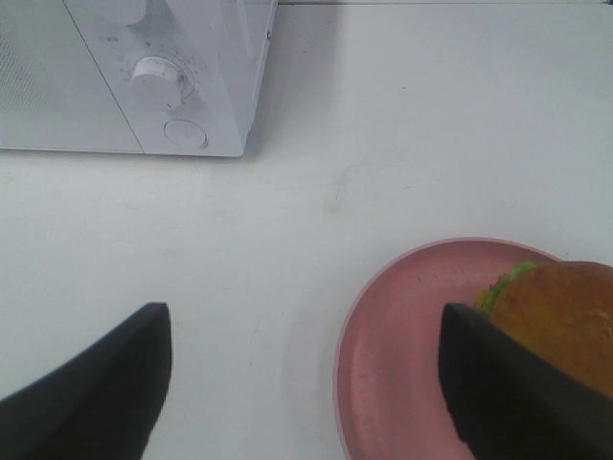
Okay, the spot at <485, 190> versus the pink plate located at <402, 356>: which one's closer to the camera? When the spot at <485, 190> and the pink plate located at <402, 356> are compared by distance to the camera, the closer is the pink plate located at <402, 356>.
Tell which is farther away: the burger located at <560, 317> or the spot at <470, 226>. Between the spot at <470, 226> and the burger located at <560, 317>, the one that lies farther from the camera is the spot at <470, 226>.
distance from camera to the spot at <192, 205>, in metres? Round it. The depth of the spot at <192, 205> is 0.42 metres.
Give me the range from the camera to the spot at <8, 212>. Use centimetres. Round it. From the viewpoint of this photo, the spot at <8, 212> is 43 centimetres away.
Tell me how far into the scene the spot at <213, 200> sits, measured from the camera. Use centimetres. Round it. The distance between the lens and the spot at <213, 200> is 43 centimetres.
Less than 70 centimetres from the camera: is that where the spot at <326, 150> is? yes
